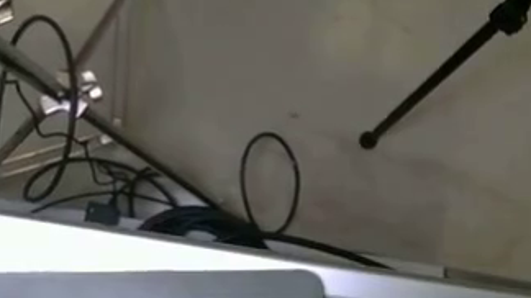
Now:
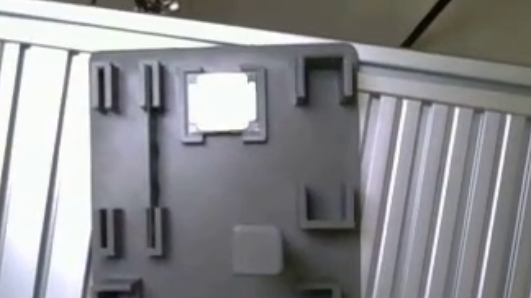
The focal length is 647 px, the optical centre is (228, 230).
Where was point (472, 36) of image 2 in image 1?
[459, 113]
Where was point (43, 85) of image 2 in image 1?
out of view
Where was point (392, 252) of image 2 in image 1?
out of view
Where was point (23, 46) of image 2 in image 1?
out of view
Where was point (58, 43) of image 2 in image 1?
out of view
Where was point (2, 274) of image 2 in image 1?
out of view
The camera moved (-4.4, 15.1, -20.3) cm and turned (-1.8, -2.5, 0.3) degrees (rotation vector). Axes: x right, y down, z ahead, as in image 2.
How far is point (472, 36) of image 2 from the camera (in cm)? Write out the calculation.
In image 1: (459, 113)
Lens distortion: small
With the camera's turn undone = (459, 113) rotated by (1.8, 2.5, -0.3) degrees = (492, 88)
Parallax in y = 88 − 36 = 52 px
Pixels from centre = 88 − 230 = -142 px
Depth = (focal length × move down − pixels from centre × move ahead) / parallax = (647 × 15.1 − (-142) × (-20.3)) / 52 = (9769.7 − 2882.6) / 52 = 6887.1 / 52 = 132.4 cm
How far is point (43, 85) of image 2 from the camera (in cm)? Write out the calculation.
In image 1: out of view, so can't triangulate
Depth ≈ 51.1 cm
